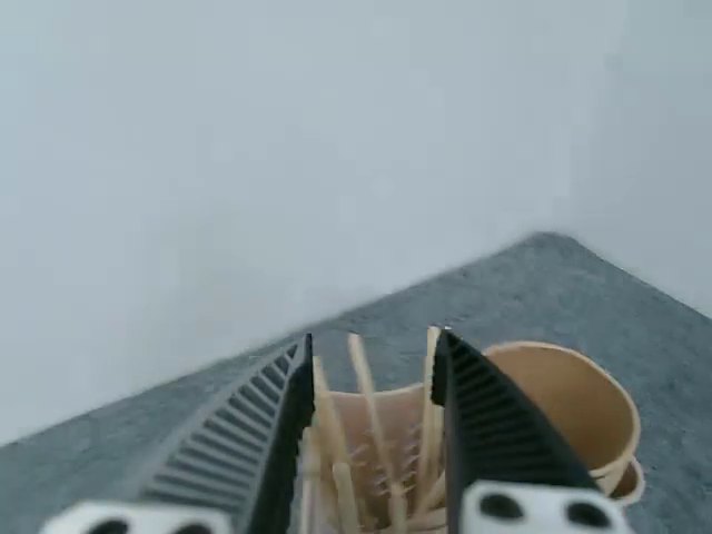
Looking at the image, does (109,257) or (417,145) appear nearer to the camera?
(109,257)

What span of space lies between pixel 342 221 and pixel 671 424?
1.113 ft

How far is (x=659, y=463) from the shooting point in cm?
40.6

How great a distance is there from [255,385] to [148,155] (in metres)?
0.284

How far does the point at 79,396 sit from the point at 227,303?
136mm

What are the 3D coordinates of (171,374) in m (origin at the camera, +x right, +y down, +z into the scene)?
(-0.163, 0.096, 0.449)

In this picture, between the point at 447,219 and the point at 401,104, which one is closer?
the point at 401,104

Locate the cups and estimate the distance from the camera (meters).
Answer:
(567,388), 0.246 meters

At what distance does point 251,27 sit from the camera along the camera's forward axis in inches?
13.38

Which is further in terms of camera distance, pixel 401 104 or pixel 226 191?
pixel 401 104

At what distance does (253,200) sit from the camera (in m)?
0.408

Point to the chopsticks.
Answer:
(367, 388)

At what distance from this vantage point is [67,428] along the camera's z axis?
1.335ft

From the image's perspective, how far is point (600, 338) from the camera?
0.519 m

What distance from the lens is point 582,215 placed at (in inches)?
25.52

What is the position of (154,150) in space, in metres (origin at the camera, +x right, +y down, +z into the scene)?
(-0.137, -0.079, 0.344)

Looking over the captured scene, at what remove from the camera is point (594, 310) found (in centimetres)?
55.6

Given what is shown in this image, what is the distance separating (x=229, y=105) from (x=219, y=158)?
4.0cm

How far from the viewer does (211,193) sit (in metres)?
0.384
